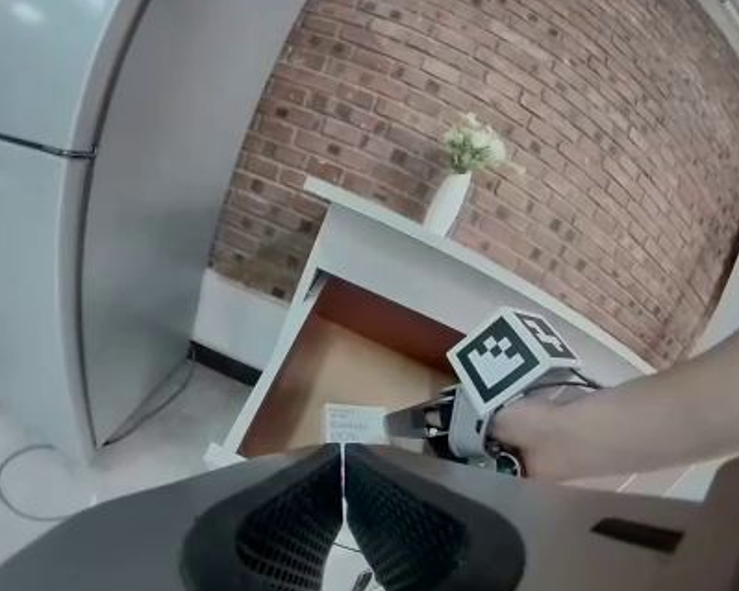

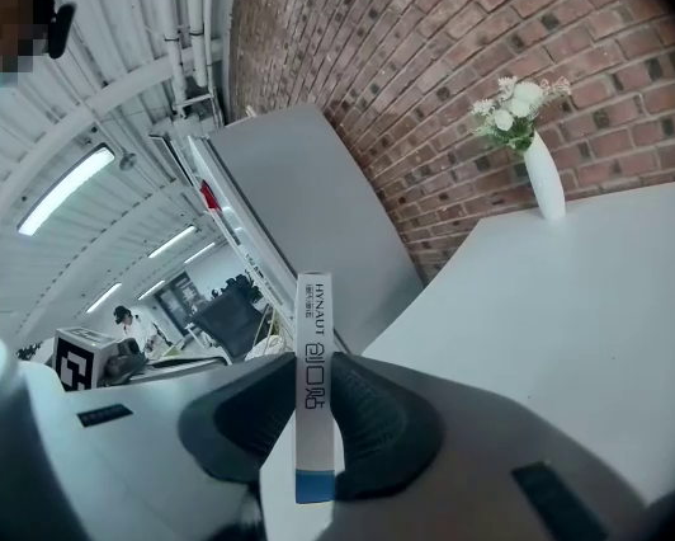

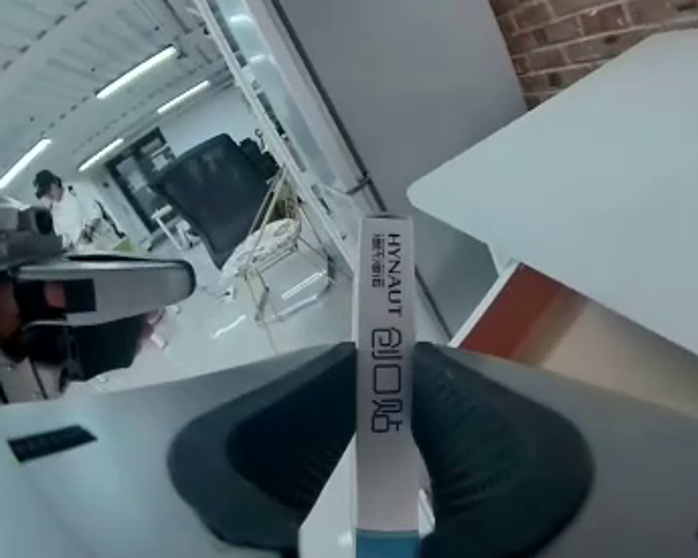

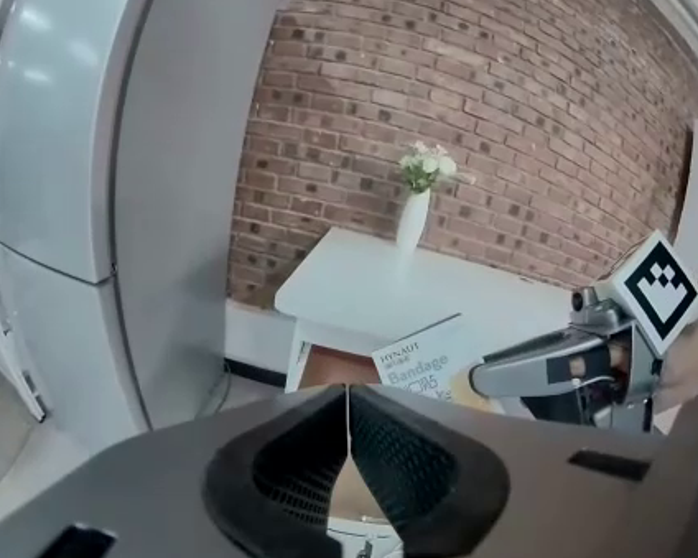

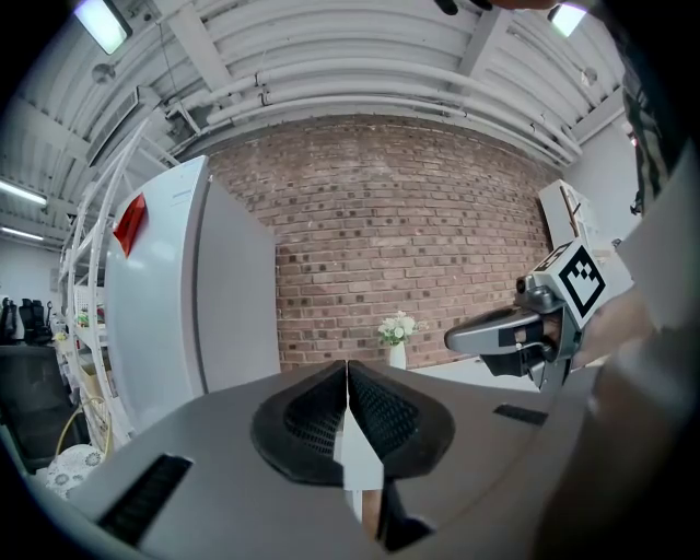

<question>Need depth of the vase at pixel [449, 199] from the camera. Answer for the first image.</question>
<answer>~73.3 centimetres.</answer>
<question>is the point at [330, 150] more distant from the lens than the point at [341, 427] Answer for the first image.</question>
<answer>Yes.</answer>
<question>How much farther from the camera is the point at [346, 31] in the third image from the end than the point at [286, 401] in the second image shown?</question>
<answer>37.5 centimetres.</answer>
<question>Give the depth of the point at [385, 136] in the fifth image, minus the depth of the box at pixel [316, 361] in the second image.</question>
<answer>85.5 centimetres.</answer>
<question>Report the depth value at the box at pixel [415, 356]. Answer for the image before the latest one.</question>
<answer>~20.1 centimetres.</answer>
